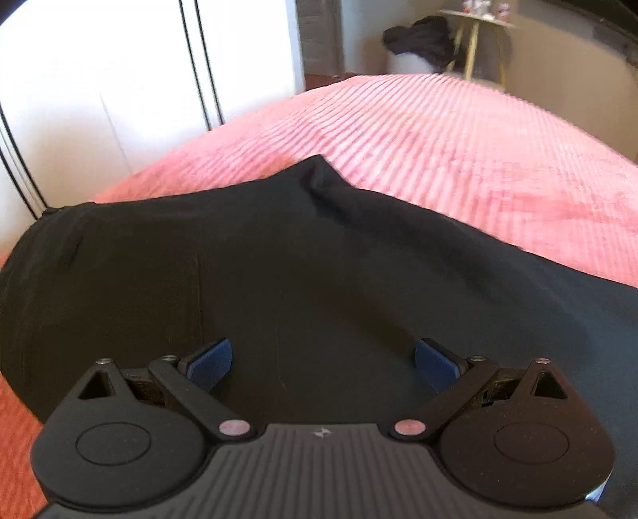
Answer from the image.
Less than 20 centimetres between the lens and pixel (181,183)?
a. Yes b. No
b
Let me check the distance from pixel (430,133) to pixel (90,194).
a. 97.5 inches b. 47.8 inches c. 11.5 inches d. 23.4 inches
b
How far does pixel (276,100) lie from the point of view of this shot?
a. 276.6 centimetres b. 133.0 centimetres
b
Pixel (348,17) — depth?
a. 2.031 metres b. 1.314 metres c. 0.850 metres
a
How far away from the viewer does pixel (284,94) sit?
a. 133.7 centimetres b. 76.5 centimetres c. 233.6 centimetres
a
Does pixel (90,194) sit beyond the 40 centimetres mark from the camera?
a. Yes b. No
a
